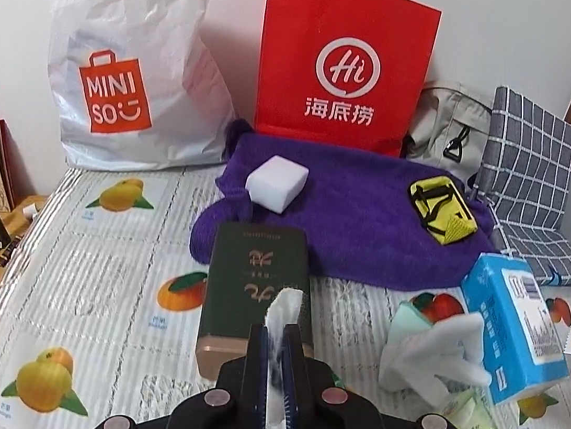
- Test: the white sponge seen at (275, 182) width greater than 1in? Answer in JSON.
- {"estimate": true}
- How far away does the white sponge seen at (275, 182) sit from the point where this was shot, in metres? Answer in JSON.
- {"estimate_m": 0.353}
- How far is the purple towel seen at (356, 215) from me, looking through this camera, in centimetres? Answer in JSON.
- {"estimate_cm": 39.7}
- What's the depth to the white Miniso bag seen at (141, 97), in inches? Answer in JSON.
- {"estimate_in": 11.9}
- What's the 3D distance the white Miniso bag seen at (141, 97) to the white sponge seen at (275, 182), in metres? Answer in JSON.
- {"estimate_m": 0.180}
